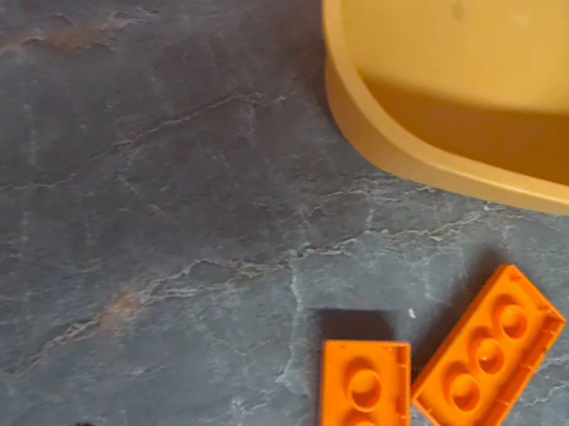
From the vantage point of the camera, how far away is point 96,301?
0.214 m

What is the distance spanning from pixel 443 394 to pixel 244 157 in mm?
115

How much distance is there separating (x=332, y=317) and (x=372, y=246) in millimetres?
31

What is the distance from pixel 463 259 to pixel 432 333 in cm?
3.1

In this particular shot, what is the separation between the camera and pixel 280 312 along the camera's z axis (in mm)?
219

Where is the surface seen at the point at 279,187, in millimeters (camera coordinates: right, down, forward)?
(-1, -11, 226)

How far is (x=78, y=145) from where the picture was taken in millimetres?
221

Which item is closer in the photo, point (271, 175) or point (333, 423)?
point (333, 423)

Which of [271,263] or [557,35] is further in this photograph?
[557,35]

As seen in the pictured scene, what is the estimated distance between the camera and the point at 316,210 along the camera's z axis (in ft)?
0.741

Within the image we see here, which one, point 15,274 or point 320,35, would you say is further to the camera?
point 320,35

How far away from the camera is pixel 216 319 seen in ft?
0.711

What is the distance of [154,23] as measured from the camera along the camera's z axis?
23.1cm

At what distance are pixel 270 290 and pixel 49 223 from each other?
0.270 ft

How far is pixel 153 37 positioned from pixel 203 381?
12.7 centimetres

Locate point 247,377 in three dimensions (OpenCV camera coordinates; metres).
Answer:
(-0.011, 0.055, 0.215)

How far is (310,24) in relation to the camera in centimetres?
23.7

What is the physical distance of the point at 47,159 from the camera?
220 mm

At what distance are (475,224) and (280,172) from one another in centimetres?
8.6

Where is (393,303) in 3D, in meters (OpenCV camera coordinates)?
(0.045, 0.033, 0.223)

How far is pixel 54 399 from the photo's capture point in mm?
209
